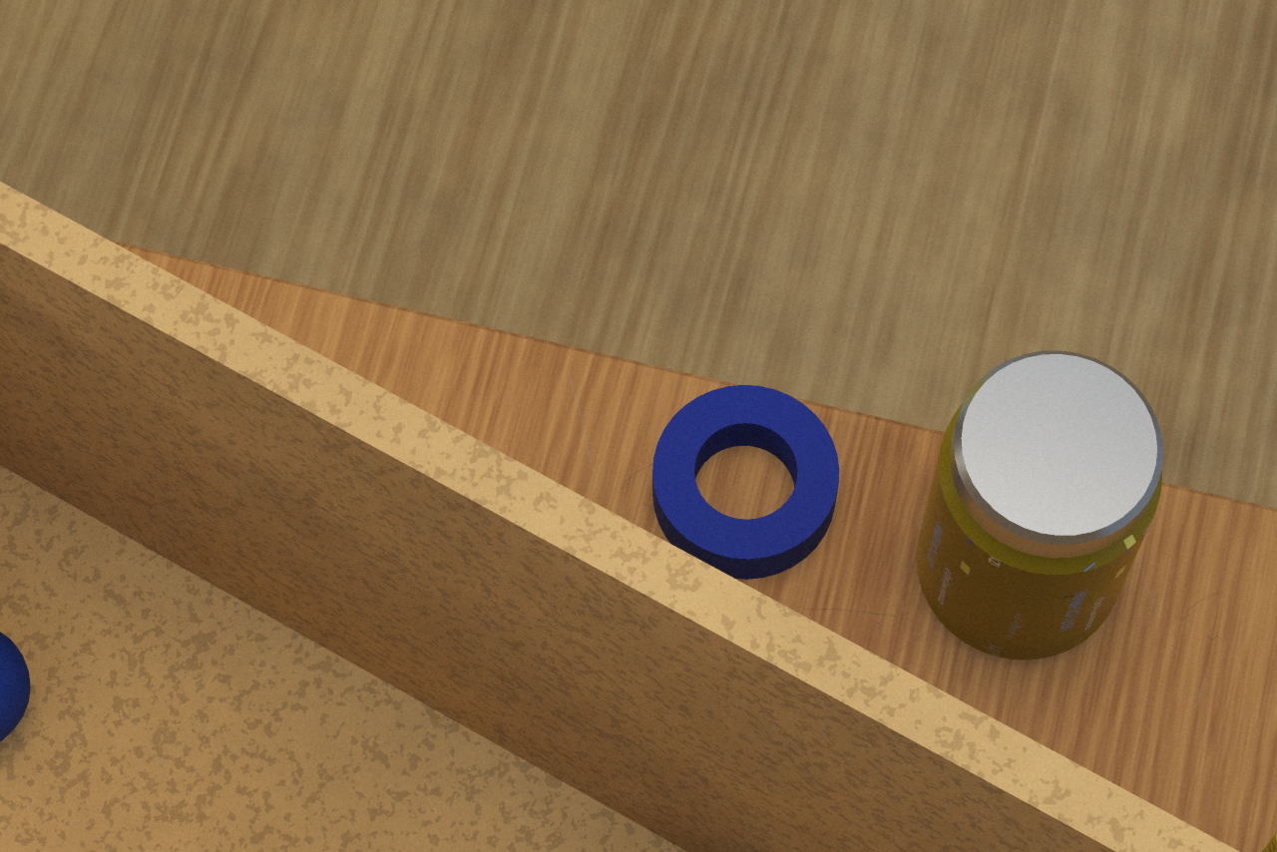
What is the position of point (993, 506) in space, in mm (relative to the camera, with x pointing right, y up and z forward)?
(99, -22, 839)

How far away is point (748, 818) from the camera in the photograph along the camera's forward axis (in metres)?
0.834

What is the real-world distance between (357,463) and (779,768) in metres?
0.135

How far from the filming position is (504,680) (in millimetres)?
848

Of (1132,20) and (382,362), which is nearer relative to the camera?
(382,362)

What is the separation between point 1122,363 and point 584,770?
916 mm

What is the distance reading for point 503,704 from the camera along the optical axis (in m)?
0.872

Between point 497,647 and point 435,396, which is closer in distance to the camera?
point 497,647

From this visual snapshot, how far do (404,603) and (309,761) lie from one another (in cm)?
10.6

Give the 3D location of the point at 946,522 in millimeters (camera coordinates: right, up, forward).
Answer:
(89, -28, 869)

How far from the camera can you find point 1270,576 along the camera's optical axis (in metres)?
0.942

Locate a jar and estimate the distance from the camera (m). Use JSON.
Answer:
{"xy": [1039, 504], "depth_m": 0.839}

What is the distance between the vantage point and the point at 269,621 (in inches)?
36.78

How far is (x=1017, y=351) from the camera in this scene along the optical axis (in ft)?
5.731

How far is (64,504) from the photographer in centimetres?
94.9

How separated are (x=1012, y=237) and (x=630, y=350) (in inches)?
9.29

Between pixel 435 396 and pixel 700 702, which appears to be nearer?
pixel 700 702

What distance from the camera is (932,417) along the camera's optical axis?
173.1cm
